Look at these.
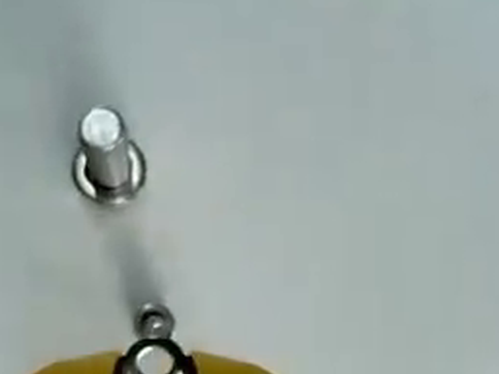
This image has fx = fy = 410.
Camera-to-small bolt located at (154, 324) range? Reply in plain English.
Around 187 mm.
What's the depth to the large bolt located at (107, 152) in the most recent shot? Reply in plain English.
The depth is 145 mm.
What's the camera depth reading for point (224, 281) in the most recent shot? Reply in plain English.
Roughly 205 mm.
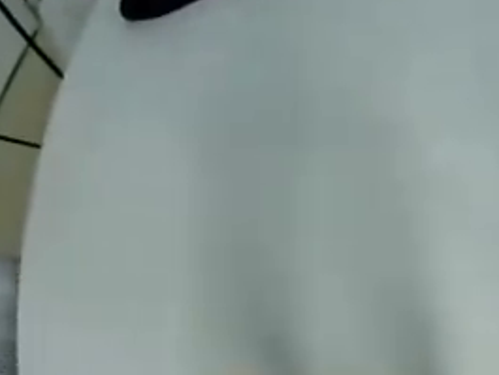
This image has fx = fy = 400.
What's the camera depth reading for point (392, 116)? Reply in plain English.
164 mm or so.
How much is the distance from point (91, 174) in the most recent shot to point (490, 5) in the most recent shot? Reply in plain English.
Just about 239 mm.
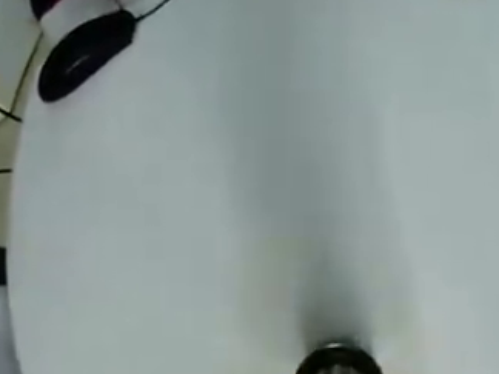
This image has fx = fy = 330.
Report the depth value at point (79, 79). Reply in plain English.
The depth is 254 mm.
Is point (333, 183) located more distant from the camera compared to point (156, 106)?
No.
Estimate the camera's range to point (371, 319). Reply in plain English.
That's 139 mm.
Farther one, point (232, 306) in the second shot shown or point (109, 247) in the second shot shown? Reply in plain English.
Farther: point (109, 247) in the second shot shown
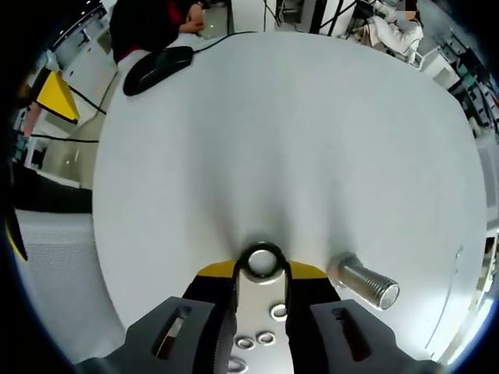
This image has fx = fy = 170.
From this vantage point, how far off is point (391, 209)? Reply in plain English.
Roughly 127 mm from the viewpoint.
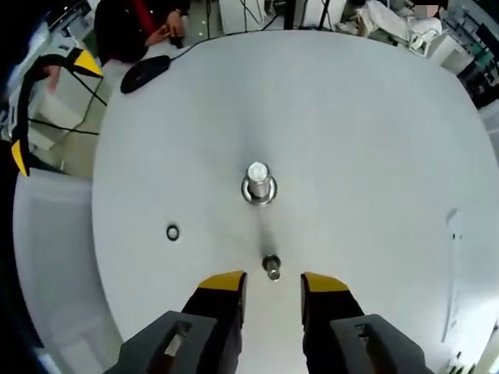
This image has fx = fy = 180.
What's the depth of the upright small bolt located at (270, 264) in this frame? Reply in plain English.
The upright small bolt located at (270, 264) sits about 165 mm away.
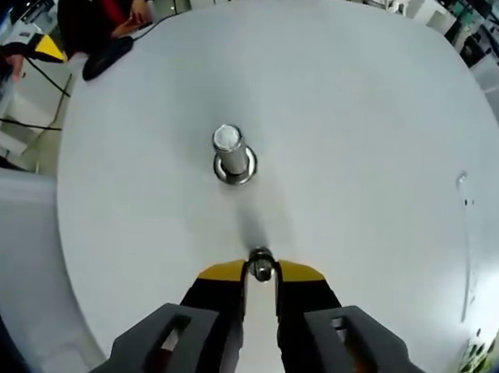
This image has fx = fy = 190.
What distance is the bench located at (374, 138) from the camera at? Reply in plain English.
The depth is 173 mm.
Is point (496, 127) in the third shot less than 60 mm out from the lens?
No.
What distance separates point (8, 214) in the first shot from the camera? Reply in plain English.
184 mm, roughly.
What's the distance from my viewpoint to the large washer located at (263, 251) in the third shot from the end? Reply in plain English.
Maybe 122 mm.
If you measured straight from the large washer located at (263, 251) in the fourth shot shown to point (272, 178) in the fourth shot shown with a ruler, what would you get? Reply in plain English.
The distance is about 58 mm.
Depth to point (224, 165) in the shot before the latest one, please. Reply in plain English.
Point (224, 165) in the shot before the latest one sits about 211 mm away.
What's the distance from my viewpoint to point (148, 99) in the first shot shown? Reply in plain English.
I'd estimate 221 mm.
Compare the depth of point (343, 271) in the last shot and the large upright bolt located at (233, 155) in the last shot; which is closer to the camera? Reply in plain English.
The large upright bolt located at (233, 155) in the last shot is closer.
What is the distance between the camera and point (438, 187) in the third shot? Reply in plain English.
Roughly 149 mm from the viewpoint.
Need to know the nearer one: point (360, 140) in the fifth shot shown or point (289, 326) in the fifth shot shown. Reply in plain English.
Point (289, 326) in the fifth shot shown, I think.
